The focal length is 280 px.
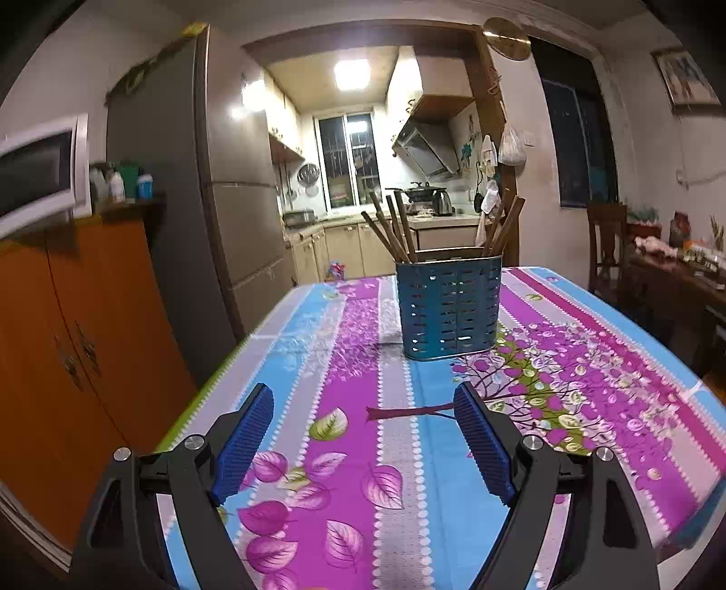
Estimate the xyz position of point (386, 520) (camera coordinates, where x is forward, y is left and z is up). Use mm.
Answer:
(179, -20, -172)

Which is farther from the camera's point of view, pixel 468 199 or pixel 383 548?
pixel 468 199

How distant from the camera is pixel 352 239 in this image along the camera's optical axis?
317.8cm

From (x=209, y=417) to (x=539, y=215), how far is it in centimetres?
182.5

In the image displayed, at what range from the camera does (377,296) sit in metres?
0.662

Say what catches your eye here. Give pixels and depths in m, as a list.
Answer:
- blue utensil holder (450, 309): 0.362 m
- bench (345, 454): 0.255 m

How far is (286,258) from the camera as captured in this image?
137.4 cm

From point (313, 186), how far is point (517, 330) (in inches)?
136.10

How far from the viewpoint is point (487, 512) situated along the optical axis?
0.546ft

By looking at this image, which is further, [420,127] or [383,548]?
[420,127]

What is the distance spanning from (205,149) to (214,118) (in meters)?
0.133

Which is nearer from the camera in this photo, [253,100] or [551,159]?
[253,100]

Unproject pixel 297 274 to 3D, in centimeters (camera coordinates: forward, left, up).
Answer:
(186.4, 44.1, 23.8)

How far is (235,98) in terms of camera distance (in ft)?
2.591

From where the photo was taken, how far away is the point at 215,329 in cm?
92.5

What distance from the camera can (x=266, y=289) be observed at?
1105 millimetres

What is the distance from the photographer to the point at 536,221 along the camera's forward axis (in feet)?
4.600

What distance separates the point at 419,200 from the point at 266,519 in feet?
8.029
